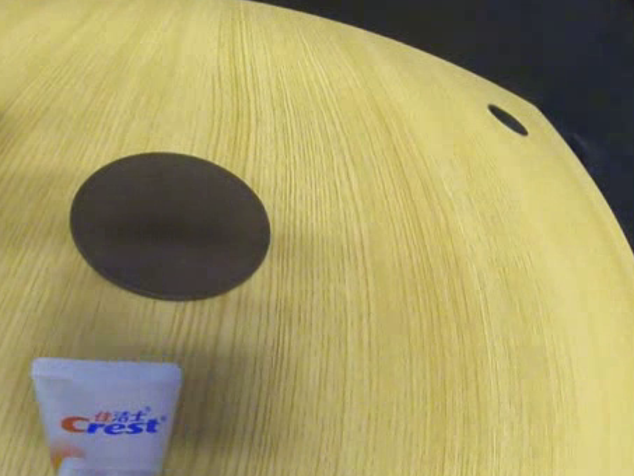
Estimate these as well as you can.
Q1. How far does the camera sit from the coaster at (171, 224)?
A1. Around 20.5 cm.

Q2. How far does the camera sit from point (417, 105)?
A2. Around 41.7 cm.

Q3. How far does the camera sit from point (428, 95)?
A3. Around 44.9 cm.

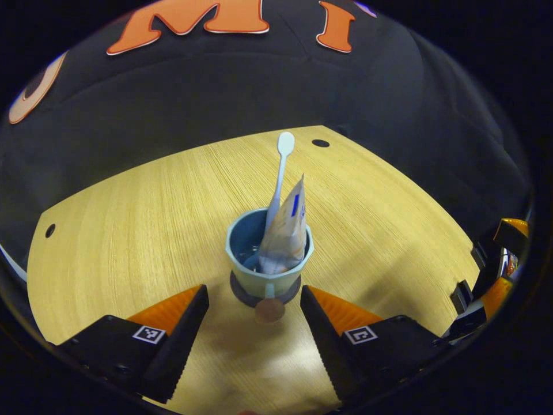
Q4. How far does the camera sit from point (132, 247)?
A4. Around 21.7 cm.

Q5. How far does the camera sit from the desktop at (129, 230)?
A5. Around 23.5 cm.

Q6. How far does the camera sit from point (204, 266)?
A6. Around 21.7 cm.

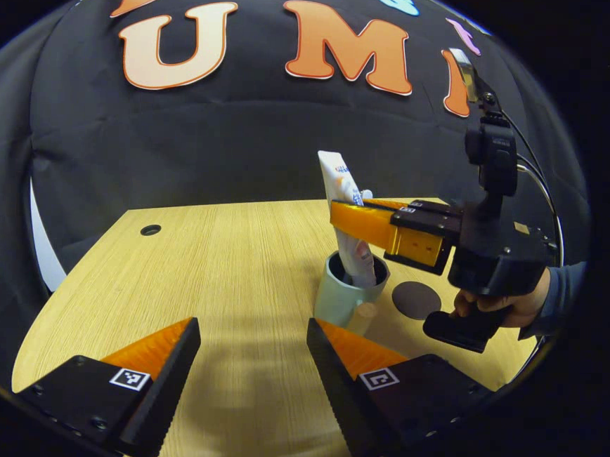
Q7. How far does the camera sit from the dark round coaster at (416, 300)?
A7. Around 35.3 cm.

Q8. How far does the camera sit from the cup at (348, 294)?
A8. Around 24.4 cm.

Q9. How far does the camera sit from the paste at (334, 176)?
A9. Around 20.8 cm.

